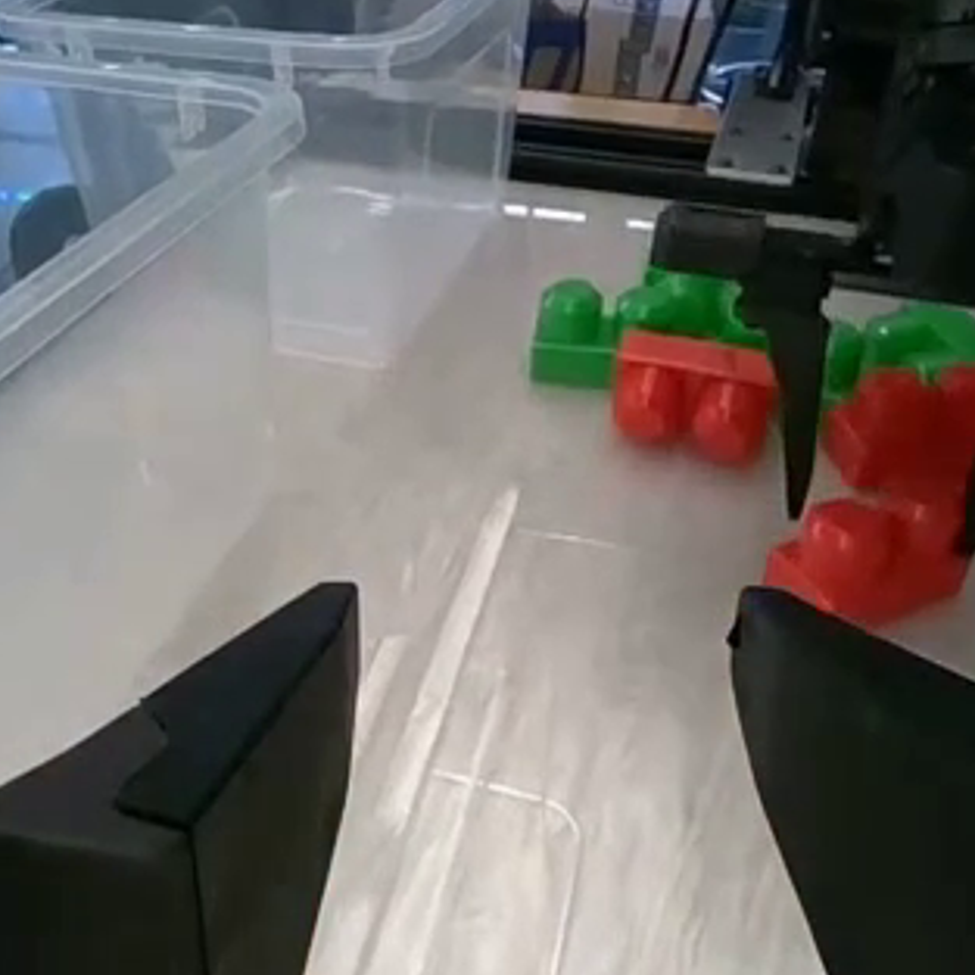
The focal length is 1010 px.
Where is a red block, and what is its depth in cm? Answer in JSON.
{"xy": [870, 568], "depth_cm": 32.5}
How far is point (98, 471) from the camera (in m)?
0.27
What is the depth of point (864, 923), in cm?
7.8
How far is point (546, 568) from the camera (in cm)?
35.4
